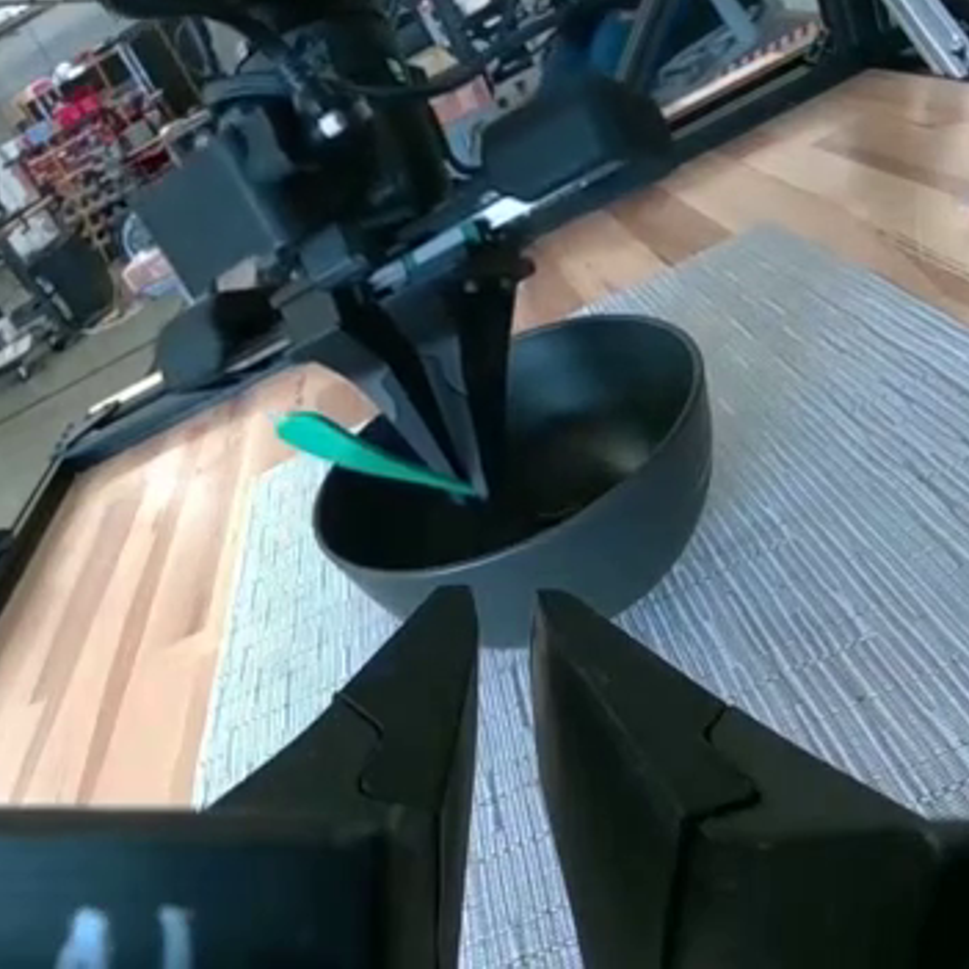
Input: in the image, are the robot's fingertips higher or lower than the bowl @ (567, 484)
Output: lower
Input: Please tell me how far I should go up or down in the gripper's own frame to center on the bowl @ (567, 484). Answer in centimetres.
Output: 7.8 down
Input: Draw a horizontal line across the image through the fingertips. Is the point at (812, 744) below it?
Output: yes
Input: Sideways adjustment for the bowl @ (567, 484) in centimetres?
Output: 4.6 to the right
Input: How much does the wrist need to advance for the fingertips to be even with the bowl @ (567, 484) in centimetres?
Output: 26.6
